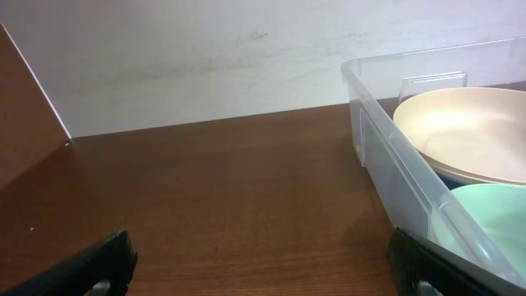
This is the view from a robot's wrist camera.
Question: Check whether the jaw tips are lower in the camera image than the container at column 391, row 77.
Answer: yes

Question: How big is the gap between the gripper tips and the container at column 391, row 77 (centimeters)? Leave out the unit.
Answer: 39.5

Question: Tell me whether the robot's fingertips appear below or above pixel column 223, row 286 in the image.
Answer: above

